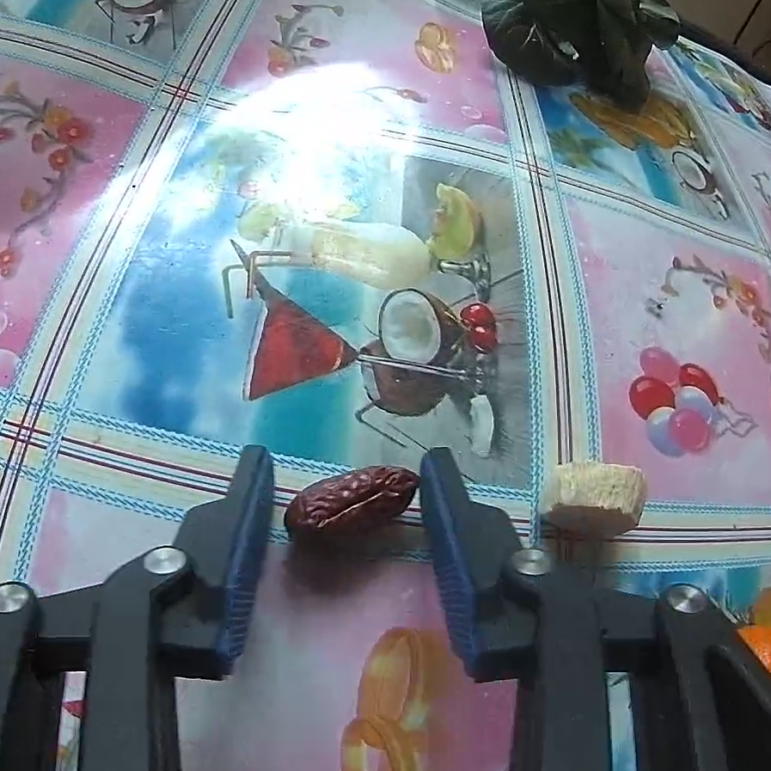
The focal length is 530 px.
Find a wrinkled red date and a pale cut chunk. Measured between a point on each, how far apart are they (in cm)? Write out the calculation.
Wrinkled red date: at (351, 499), depth ~ 11.4 cm
Pale cut chunk: at (594, 495), depth ~ 11.4 cm
Offset in the image plane ~ 5.9 cm
Depth offset = 11.4 - 11.4 = 0.0 cm
Distance = sqrt(offset in the image plane**2 + depth offset**2) = sqrt(5.9**2 + 0.0**2) = 5.9 cm
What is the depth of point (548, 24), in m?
0.24
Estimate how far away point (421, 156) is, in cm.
19.6
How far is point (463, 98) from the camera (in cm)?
22.4
